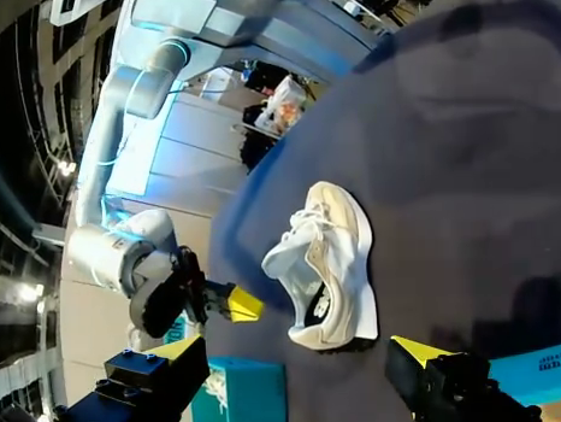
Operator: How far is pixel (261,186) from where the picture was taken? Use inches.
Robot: 32.1 inches
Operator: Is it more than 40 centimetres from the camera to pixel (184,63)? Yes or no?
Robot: yes
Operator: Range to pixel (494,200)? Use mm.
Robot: 224 millimetres
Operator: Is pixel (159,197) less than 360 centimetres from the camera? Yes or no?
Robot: yes
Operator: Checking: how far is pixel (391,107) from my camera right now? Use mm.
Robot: 410 millimetres
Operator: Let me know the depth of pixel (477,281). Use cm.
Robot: 22.0 centimetres
